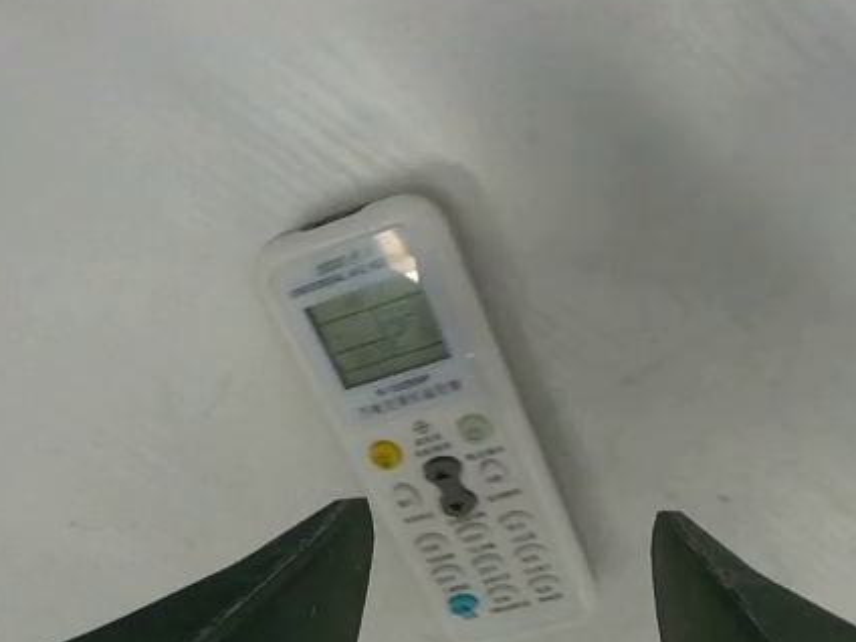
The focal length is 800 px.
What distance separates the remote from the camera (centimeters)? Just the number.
18.9
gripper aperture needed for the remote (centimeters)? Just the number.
4.6
